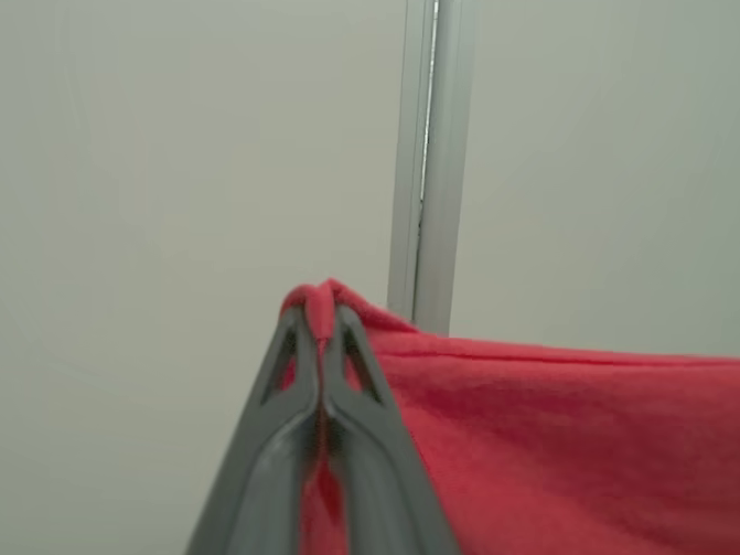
**Between the surface at (x=692, y=295) and the surface at (x=399, y=244), which is nearer the lens? Answer in JSON.**
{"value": "surface at (x=399, y=244)"}

**What's nearer the camera in this picture, the vertical metal strip at pixel (x=430, y=83) or the surface at (x=665, y=285)? Answer in JSON.**
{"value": "vertical metal strip at pixel (x=430, y=83)"}

**how far away is the surface at (x=399, y=244) from the vertical metal strip at pixel (x=430, y=83)
(Unit: centimetres) Answer in JSON.**
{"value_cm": 16.7}

**In three-dimensional space, how far apart are the surface at (x=692, y=295) and the surface at (x=27, y=408) (centimetres)? Answer in JSON.**
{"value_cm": 77.6}

**In this picture, how far from the camera is the surface at (x=136, y=511) (centimetres)? Answer in JSON.**
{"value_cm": 51.4}

**Could you estimate how far the surface at (x=146, y=532) is from the camera (centimetres)? Answer in JSON.**
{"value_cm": 52.0}

